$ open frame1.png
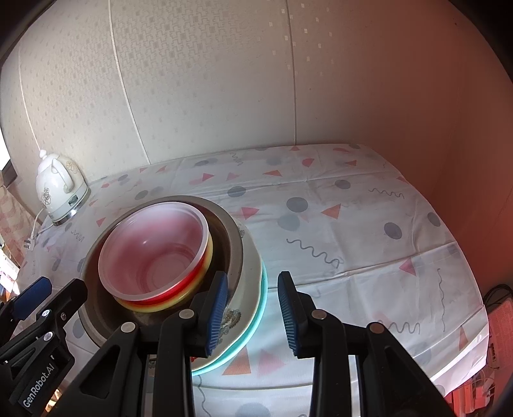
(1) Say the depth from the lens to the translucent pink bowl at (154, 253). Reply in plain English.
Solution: Close to 20.5cm.
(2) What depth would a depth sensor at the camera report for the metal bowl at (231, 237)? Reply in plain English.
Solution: The metal bowl at (231, 237) sits about 16.7cm away.
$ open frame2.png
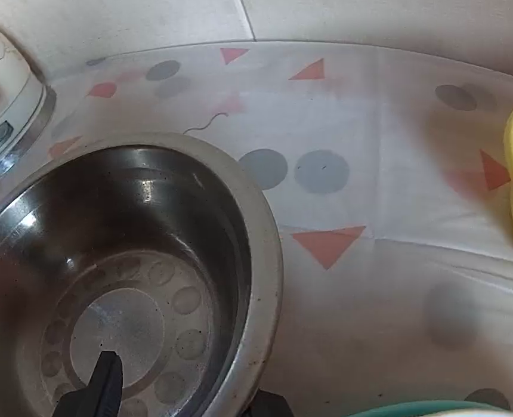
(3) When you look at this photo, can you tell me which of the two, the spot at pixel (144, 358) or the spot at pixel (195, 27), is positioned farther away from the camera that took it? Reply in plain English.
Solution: Looks like the spot at pixel (195, 27).
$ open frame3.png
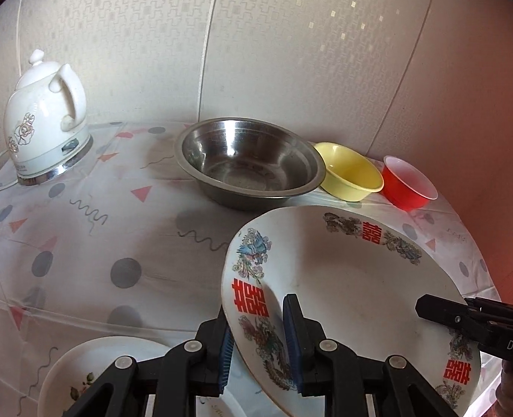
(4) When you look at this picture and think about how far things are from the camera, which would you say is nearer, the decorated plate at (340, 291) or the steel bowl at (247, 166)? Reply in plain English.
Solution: The decorated plate is the nearer one.
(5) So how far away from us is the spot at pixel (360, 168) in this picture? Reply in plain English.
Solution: Around 34.8cm.
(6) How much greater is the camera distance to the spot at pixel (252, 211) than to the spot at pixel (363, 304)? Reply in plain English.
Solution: About 9.8cm further away.
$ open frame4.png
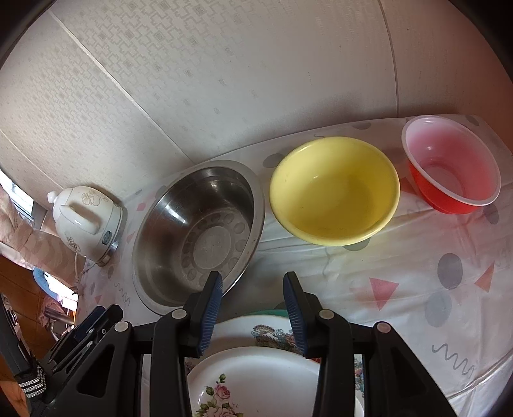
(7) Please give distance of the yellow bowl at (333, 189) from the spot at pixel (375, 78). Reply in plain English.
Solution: Straight line: 20.9cm.
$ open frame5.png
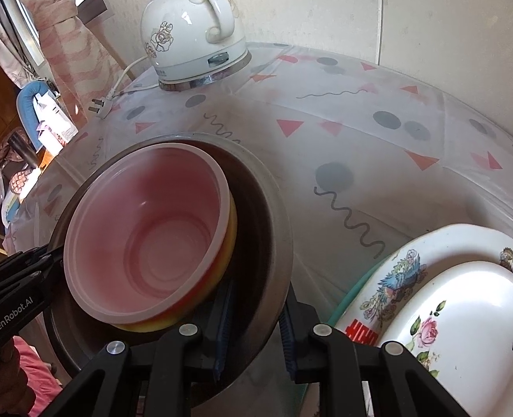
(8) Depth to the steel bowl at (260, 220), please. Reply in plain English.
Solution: 11.5cm from the camera.
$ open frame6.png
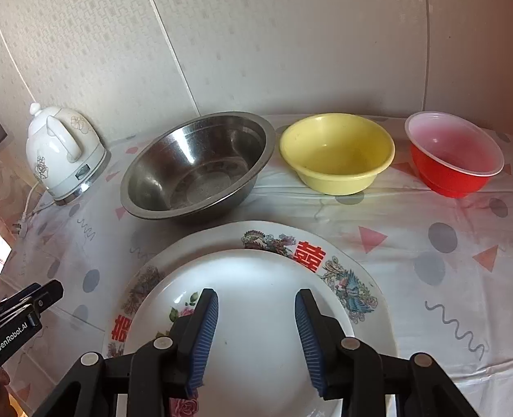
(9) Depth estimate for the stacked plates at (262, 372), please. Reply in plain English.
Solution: 14.1cm or so.
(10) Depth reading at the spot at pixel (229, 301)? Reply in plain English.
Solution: The spot at pixel (229, 301) sits about 17.6cm away.
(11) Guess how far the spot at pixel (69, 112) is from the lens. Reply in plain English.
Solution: 34.3cm from the camera.
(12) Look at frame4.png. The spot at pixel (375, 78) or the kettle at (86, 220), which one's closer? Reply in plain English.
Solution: The spot at pixel (375, 78) is in front.
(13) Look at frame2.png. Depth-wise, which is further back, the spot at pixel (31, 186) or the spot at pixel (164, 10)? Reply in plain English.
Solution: Farther: the spot at pixel (164, 10)
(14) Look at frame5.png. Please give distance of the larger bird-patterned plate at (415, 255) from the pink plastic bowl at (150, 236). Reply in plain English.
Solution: Roughly 17.5cm.
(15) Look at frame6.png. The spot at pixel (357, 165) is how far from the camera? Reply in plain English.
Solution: Maybe 26.2cm.
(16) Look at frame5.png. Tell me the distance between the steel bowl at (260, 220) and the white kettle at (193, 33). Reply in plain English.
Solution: Around 27.2cm, point to point.
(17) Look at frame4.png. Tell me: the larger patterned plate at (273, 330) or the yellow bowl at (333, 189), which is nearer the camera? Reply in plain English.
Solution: That would be the larger patterned plate.
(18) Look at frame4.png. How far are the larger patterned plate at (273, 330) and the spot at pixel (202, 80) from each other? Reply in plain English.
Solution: approx 30.2cm
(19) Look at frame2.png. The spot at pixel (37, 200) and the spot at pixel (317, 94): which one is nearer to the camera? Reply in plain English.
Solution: The nearer one is the spot at pixel (37, 200).
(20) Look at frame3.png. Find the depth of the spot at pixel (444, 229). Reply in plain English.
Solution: The depth is 33.4cm.
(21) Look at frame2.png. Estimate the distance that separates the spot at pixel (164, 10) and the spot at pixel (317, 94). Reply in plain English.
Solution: It comes to 16.0cm.
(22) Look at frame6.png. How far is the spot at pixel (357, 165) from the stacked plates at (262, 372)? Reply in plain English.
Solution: Around 22.6cm.
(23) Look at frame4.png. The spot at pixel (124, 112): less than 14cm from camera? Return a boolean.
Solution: False
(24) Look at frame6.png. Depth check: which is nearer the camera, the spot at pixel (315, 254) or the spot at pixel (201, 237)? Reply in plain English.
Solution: Pretty sure it's the spot at pixel (315, 254).
